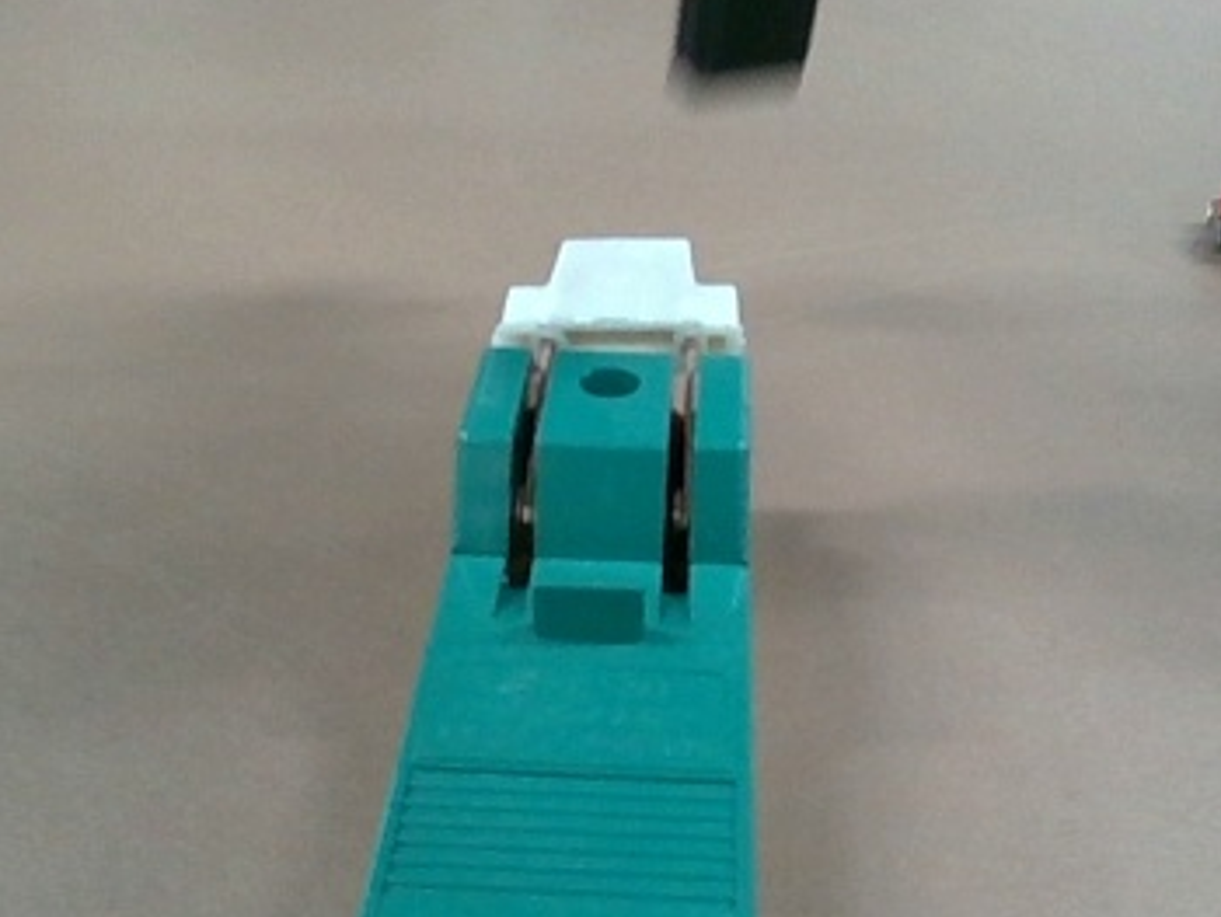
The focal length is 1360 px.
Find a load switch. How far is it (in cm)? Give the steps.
Position in the image: (566, 754)
Endpoints: (416, 678), (751, 678)
Size in the image = 751 - 416 = 335 px
True size ≈ 4.3 cm
Depth = focal length × true size / size in the image = 1360 × 4.3 / 335 = 17.5 cm
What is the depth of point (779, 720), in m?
0.215
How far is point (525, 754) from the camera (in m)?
0.165
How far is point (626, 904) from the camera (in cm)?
14.8
